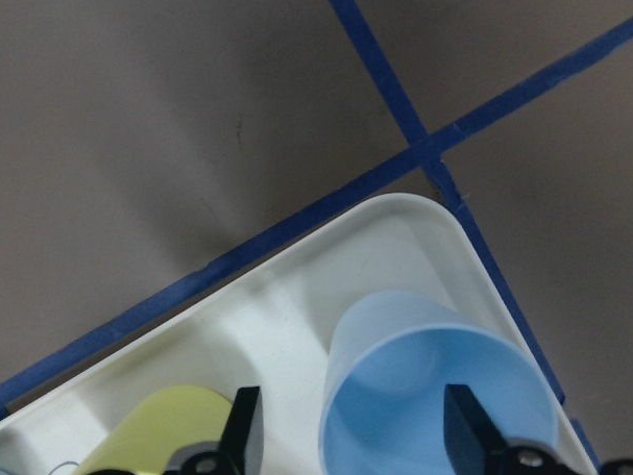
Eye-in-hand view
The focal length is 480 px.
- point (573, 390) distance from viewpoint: 0.25 m
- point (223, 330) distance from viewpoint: 0.23 m
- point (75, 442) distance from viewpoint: 0.23 m
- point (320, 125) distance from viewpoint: 0.22 m
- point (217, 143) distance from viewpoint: 0.22 m
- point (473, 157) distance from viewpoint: 0.23 m
